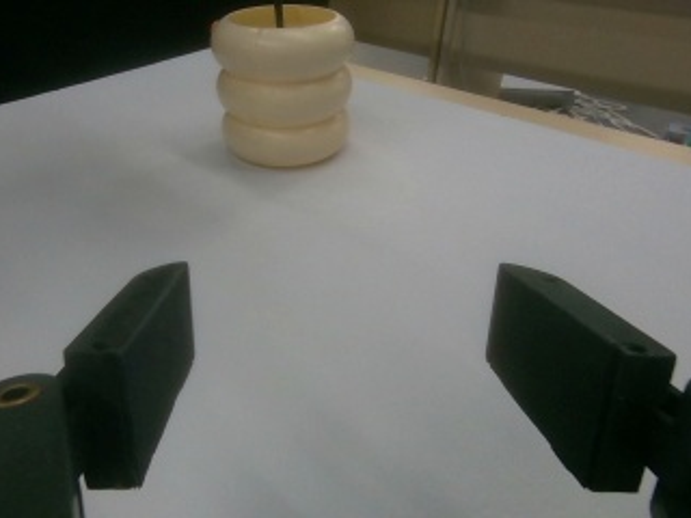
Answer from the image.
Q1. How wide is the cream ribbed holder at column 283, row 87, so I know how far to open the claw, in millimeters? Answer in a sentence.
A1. The span of the cream ribbed holder at column 283, row 87 from edge to edge is 97 mm.

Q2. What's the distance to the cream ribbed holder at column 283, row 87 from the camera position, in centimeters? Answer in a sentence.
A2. The cream ribbed holder at column 283, row 87 appears at a camera distance of 31.8 cm.

